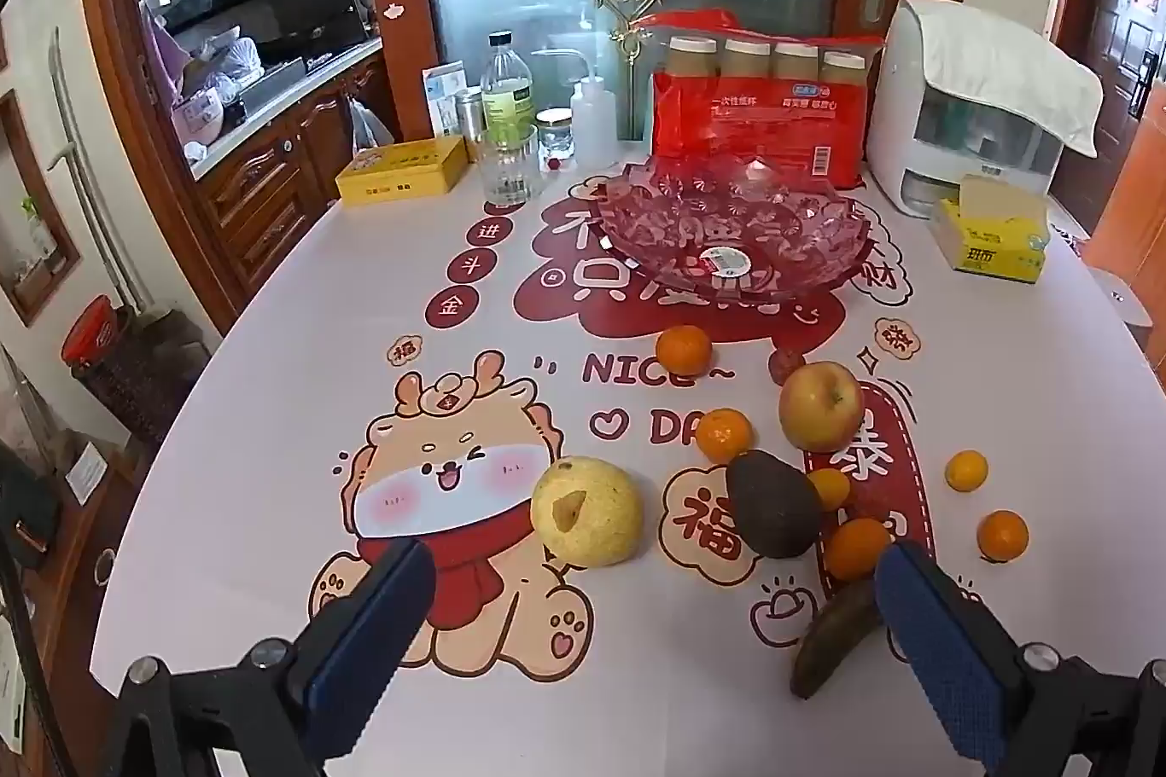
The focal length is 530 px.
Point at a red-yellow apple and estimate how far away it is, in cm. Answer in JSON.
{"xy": [821, 410], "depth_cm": 34.8}
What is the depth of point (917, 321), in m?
0.48
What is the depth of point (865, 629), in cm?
26.9
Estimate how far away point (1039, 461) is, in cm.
37.2
